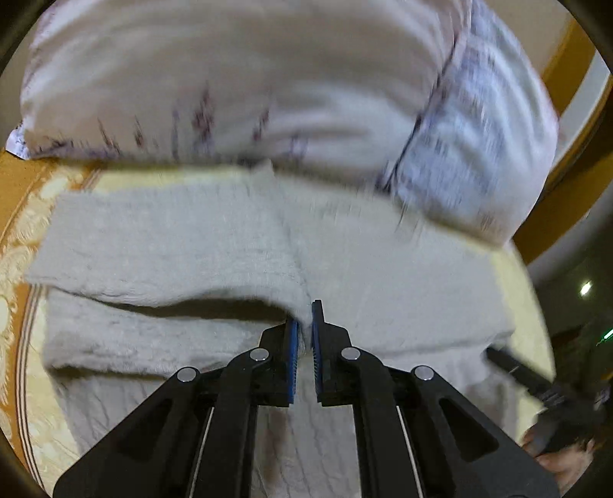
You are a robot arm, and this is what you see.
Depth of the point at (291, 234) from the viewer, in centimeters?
Looks like 18.8cm.
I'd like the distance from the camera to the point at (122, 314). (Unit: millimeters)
That's 108mm.
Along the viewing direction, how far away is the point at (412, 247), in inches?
It's 9.7in away.
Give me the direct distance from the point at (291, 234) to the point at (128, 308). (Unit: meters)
Somewhere around 0.131m.
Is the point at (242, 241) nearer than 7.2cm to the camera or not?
No
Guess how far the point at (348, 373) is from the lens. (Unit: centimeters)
Around 7.4cm.
